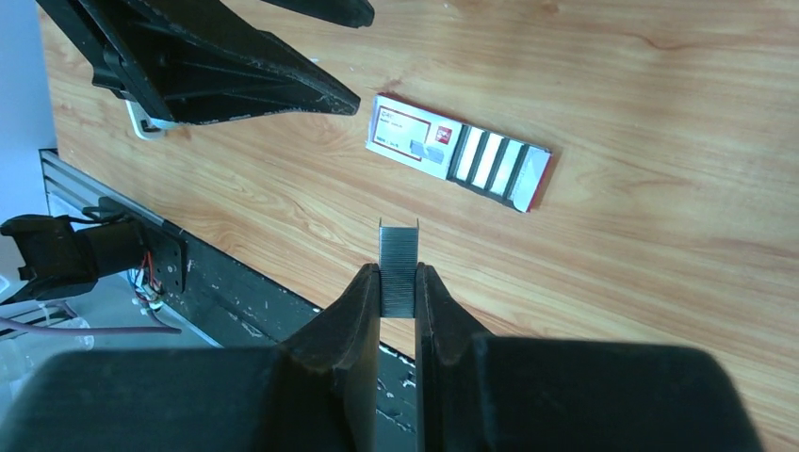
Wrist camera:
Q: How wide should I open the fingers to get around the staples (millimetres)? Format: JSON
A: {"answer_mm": 12}
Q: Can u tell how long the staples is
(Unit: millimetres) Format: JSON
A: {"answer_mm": 31}
